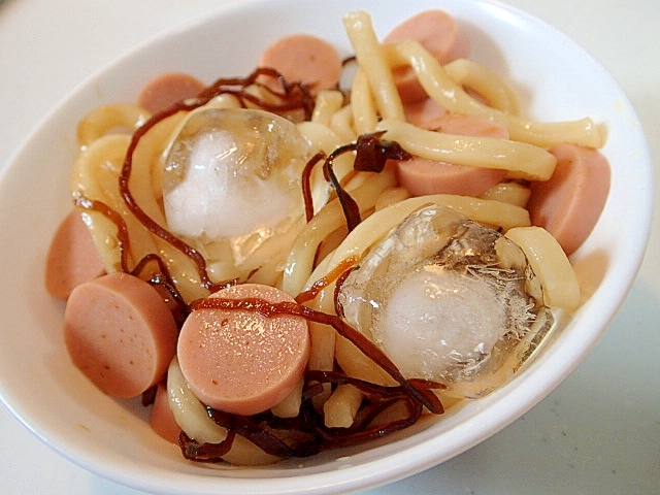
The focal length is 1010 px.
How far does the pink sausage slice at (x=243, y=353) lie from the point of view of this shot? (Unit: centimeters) approximately 17 cm
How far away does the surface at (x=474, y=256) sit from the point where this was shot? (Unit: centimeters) approximately 17 cm
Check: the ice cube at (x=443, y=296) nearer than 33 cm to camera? yep
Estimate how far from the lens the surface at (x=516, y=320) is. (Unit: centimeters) approximately 16 cm
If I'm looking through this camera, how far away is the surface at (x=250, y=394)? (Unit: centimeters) approximately 17 cm
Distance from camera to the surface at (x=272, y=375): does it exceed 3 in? yep
